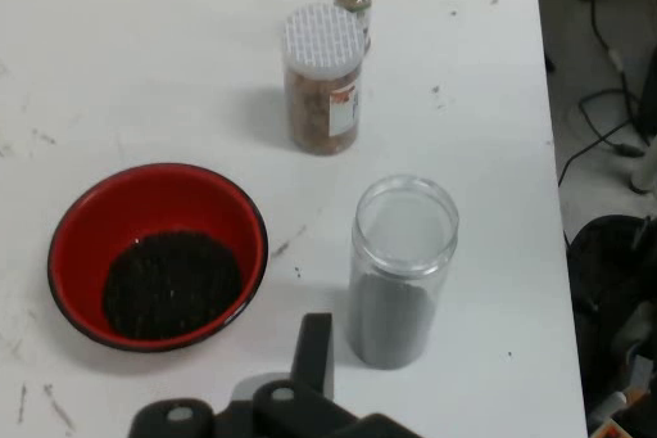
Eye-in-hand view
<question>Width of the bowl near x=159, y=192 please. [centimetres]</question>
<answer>15.7</answer>
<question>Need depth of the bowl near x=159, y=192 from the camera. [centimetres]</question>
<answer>61.7</answer>
